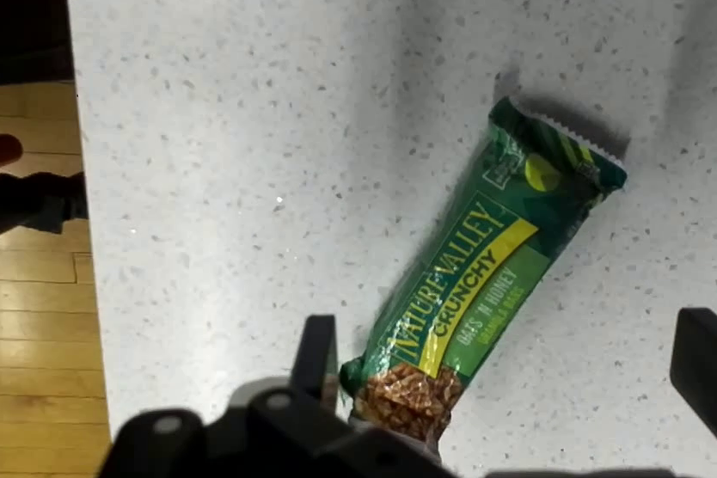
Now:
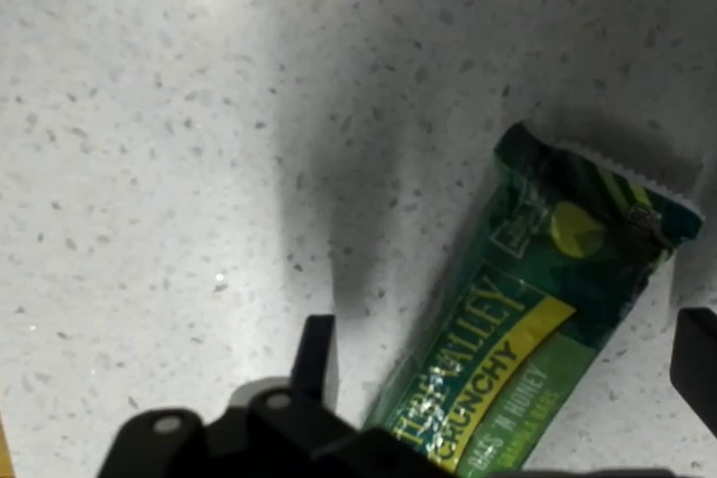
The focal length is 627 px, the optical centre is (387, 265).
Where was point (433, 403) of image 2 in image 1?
[435, 293]
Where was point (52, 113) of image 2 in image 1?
[170, 68]
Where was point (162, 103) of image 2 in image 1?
[251, 67]
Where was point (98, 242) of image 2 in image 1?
[192, 167]
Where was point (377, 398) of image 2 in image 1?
[390, 297]
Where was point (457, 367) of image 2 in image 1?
[454, 267]
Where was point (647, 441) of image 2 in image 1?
[584, 344]
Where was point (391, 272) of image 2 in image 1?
[407, 204]
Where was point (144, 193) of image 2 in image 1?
[231, 132]
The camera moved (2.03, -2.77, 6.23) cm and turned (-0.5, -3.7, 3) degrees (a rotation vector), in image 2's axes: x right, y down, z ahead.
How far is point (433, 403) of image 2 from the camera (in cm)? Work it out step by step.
Match in image 1: (435, 293)
Lens distortion: small
With the camera's turn undone = (435, 293) rotated by (0.5, 3.7, -3) degrees = (477, 284)
Parallax in y = 284 - 403 = -119 px
Pixels from centre = 284 - 265 = 19 px
Depth = (focal length · move down - pixels from centre · move ahead) / parallax = (627 · (-2.77) - 19 · 6.23) / (-119) = (-1736.79 - 118.37) / (-119) = -1855.16 / (-119) = 15.6 cm
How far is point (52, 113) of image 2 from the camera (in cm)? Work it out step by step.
Match in image 1: (170, 68)
Lens distortion: small
With the camera's turn undone = (170, 68) rotated by (0.5, 3.7, -3) degrees = (204, 76)
Parallax in x = 204 - 52 = 152 px
Pixels from centre = 204 - 387 = -183 px
Depth = (focal length · move right - pixels from centre · move ahead) / parallax = (627 · 2.03 - (-183) · 6.23) / 152 = (1272.81 - (-1140.09)) / 152 = 2412.9 / 152 = 15.9 cm
